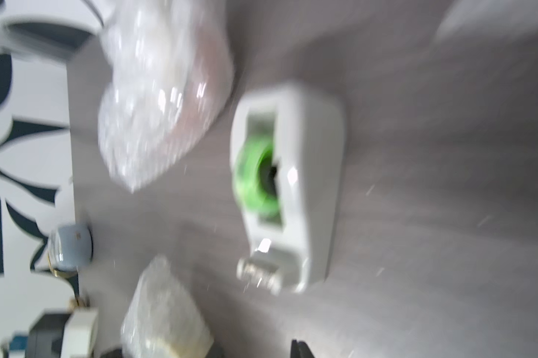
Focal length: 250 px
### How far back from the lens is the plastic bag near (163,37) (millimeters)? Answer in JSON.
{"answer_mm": 165}

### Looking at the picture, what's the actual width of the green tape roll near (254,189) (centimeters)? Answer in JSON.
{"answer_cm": 2.3}

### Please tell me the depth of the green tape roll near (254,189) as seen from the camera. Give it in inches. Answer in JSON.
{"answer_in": 5.6}

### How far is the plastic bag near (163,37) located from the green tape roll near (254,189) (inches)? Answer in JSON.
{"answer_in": 4.6}

